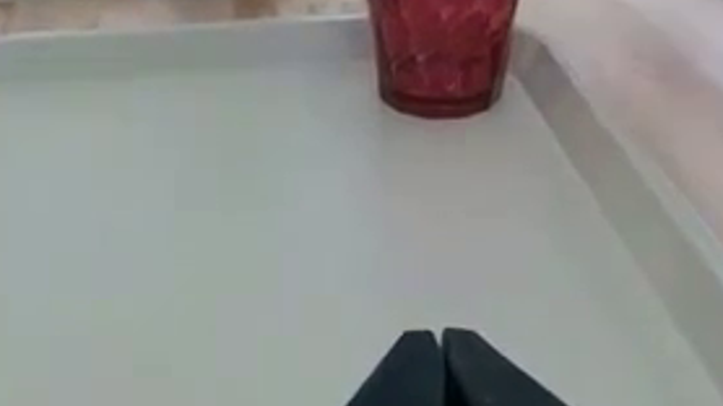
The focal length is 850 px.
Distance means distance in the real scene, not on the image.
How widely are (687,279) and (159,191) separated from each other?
22.7cm

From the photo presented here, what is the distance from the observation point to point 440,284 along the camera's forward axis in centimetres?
33.3

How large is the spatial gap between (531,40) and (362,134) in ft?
0.42

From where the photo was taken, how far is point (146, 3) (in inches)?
22.38

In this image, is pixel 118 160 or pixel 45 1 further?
pixel 45 1

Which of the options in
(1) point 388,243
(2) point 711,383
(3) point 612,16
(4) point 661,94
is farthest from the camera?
(3) point 612,16

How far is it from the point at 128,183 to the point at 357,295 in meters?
0.13

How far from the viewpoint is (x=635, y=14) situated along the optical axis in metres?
0.57

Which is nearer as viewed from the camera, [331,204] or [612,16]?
[331,204]

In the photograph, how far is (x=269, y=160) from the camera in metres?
0.41

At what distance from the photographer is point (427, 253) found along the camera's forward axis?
1.145 feet

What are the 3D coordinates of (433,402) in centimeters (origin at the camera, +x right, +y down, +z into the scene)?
(0.7, 2.0, 8.4)

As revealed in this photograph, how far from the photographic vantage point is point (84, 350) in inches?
12.01

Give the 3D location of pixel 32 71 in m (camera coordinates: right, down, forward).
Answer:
(-0.183, -0.073, 0.473)

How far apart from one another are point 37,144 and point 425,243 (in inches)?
8.02

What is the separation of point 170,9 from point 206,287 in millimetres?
285

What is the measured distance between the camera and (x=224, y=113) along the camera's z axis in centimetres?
44.7

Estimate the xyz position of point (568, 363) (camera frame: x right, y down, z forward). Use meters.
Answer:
(0.072, 0.056, 0.297)

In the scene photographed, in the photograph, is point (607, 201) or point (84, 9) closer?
point (607, 201)

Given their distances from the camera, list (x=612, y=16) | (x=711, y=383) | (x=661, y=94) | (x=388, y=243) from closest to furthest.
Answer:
(x=711, y=383) < (x=388, y=243) < (x=661, y=94) < (x=612, y=16)

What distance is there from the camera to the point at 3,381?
293mm

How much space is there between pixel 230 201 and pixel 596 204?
162 millimetres

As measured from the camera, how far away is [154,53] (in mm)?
481
